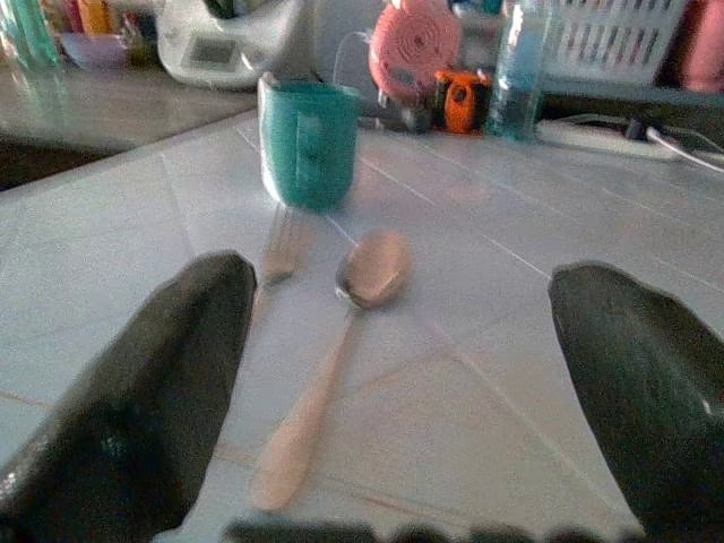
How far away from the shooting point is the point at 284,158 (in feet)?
1.135

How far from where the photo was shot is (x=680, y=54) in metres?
0.708

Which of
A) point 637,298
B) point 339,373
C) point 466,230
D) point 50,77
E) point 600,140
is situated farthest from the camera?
point 50,77

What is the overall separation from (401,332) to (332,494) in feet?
0.327

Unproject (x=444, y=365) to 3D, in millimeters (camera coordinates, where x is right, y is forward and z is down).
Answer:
(40, 220, 48)

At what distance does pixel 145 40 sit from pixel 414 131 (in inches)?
34.12

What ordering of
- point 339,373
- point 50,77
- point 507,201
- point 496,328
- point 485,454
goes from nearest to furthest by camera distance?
point 485,454, point 339,373, point 496,328, point 507,201, point 50,77

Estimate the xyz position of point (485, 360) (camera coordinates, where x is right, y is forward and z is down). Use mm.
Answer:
(62, 226, 46)

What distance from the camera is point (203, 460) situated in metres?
0.074

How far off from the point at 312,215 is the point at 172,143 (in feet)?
0.922

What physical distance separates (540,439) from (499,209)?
0.869ft

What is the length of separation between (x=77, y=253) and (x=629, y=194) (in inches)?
20.35

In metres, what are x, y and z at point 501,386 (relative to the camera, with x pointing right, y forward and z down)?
(0.065, 0.211, 0.055)

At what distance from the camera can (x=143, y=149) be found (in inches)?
20.18

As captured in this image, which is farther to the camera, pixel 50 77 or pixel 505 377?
pixel 50 77

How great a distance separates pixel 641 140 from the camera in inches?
25.49

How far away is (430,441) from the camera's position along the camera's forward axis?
180mm

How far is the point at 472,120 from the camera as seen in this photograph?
691 mm

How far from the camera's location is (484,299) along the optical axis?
0.276m

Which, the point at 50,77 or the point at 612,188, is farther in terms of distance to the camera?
the point at 50,77

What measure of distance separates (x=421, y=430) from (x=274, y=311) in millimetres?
103

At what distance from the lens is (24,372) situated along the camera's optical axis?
19.6cm

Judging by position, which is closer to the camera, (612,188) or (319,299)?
(319,299)
